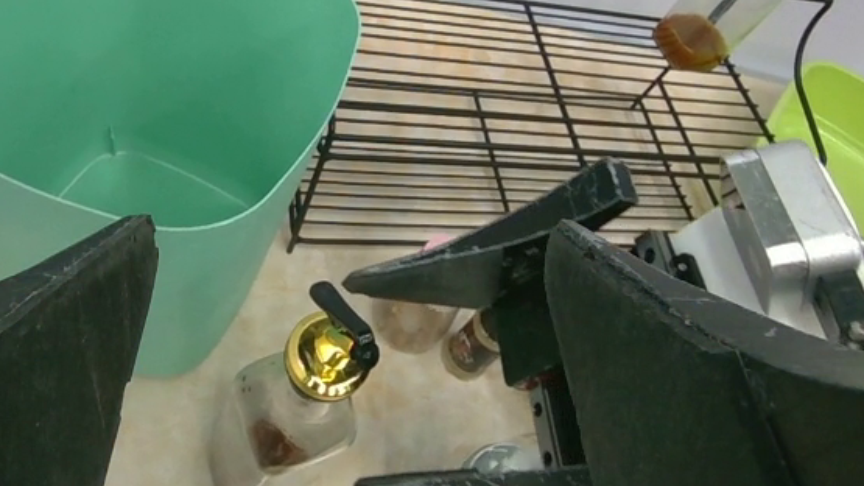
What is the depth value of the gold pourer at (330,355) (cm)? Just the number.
26.2
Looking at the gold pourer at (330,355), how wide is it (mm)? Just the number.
35
